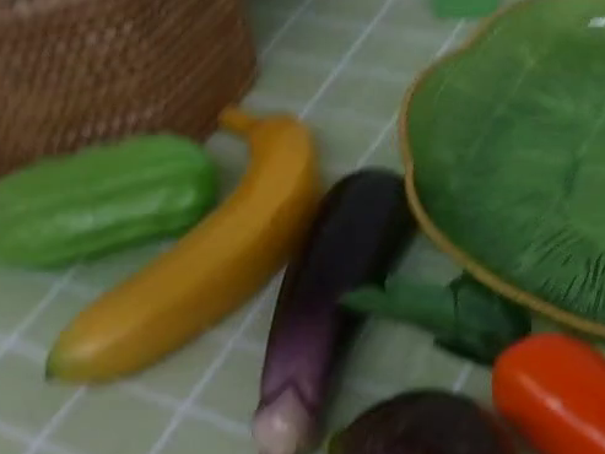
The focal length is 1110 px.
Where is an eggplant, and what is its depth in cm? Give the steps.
Position in the image: (365, 225)
Edge pixels: (274, 312), (349, 346)
Span in pixels = sqrt((349 - 274)^2 + (346 - 312)^2) = 82 px
Real span ≈ 3.2 cm
Distance = focal length * real span / span in pixels = 1110 * 3.2 / 82 = 43.3 cm
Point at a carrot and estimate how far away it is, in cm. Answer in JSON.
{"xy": [566, 399], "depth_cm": 38.0}
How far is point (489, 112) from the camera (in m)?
0.531
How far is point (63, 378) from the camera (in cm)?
45.2
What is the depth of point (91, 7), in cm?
47.9
